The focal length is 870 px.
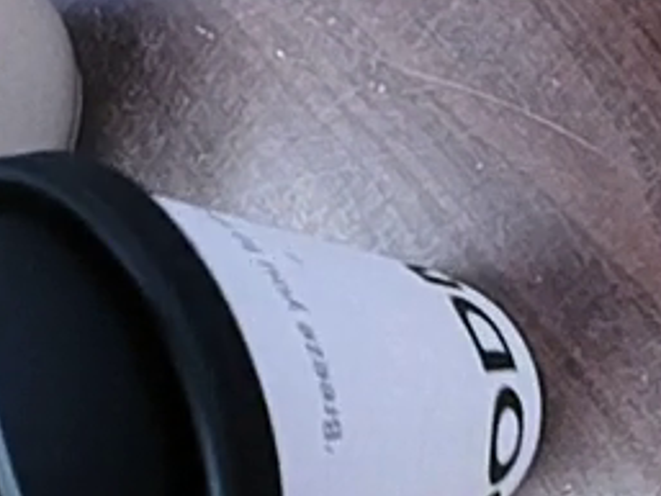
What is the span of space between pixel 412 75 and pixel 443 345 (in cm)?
8.4

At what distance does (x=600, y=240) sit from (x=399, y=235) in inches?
1.99

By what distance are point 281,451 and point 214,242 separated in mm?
28

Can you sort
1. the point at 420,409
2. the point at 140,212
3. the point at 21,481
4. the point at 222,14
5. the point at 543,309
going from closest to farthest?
the point at 21,481 < the point at 140,212 < the point at 420,409 < the point at 543,309 < the point at 222,14

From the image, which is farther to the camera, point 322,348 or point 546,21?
point 546,21

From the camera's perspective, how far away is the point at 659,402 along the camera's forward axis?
17.1 centimetres

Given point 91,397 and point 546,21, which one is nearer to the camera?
point 91,397

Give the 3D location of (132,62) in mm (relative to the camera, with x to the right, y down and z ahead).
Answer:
(-63, -60, 273)

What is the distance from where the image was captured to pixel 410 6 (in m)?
0.213

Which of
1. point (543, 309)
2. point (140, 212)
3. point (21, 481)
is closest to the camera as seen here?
point (21, 481)

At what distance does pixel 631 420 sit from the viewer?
0.175 metres

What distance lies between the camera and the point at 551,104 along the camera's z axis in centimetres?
19.0

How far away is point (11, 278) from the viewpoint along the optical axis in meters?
0.091

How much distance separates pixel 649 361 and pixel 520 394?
0.093 ft

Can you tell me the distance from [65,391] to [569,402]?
0.126 metres

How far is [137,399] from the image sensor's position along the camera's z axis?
91 millimetres

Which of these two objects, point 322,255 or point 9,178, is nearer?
point 9,178

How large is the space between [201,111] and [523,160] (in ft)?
0.335

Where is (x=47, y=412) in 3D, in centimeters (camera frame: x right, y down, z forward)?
(-2.9, 1.7, 8.5)

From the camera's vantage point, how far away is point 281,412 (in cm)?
10.0

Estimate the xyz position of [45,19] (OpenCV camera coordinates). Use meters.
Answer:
(-0.086, -0.072, 0.254)

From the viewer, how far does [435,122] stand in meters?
0.207

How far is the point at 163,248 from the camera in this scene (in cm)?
9.9
